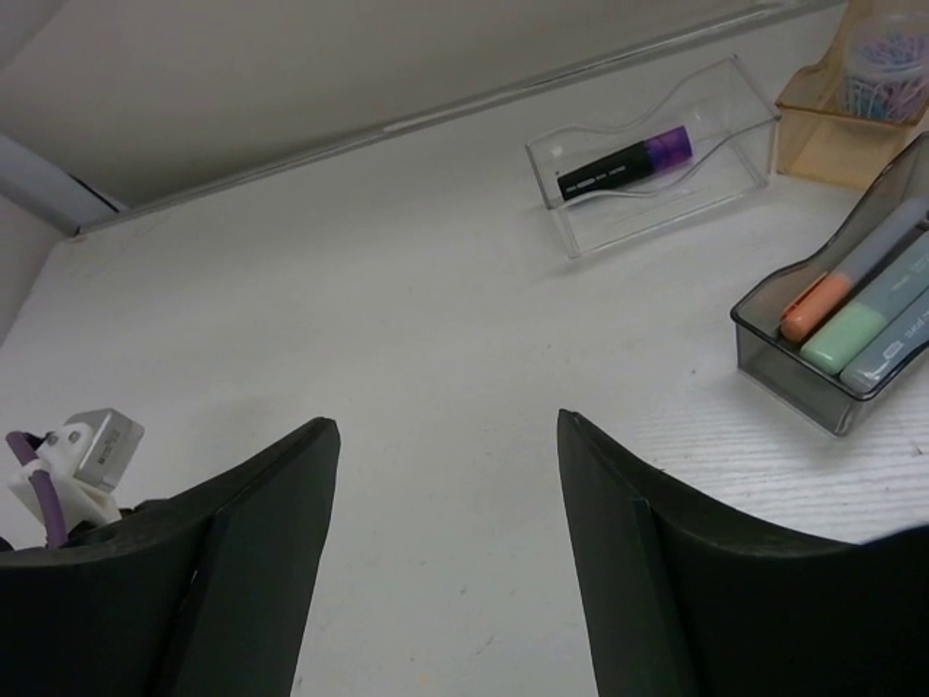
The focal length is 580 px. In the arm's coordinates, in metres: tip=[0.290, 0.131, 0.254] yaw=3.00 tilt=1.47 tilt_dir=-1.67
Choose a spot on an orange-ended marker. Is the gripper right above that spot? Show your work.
Orange-ended marker: pixel (828, 291)
Spot straight below the gripper: (615, 593)
Offset right in the image ≈ 0.154 m
Offset up in the image ≈ 0.150 m
Image right, in the arm's axes = (cos(yaw), sin(yaw)) = (cos(3.00), sin(3.00)) = (-0.990, 0.141)
Image up, in the arm's axes = (-sin(yaw), cos(yaw)) = (-0.141, -0.990)
Move = offset right × image right + offset up × image up = 0.154 × (-0.990, 0.141) + 0.150 × (-0.141, -0.990) = (-0.174, -0.127) m
New position = tip + move = (0.290, 0.131) + (-0.174, -0.127) = (0.116, 0.004) m
Length of the move = √((-0.174)² + (-0.127)²) = 0.215 m
Lined up (within 0.02 m)? 0.215 ≥ 0.02, so no
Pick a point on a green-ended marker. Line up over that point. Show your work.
Green-ended marker: pixel (902, 282)
Spot straight below the gripper: (615, 593)
Offset right in the image ≈ 0.193 m
Offset up in the image ≈ 0.149 m
Image right, in the arm's axes = (cos(yaw), sin(yaw)) = (cos(3.00), sin(3.00)) = (-0.990, 0.141)
Image up, in the arm's axes = (-sin(yaw), cos(yaw)) = (-0.141, -0.990)
Move = offset right × image right + offset up × image up = 0.193 × (-0.990, 0.141) + 0.149 × (-0.141, -0.990) = (-0.212, -0.120) m
New position = tip + move = (0.290, 0.131) + (-0.212, -0.120) = (0.078, 0.011) m
Length of the move = √((-0.212)² + (-0.120)²) = 0.244 m
Lined up before moving (within 0.02 m)? 0.244 ≥ 0.02, so no
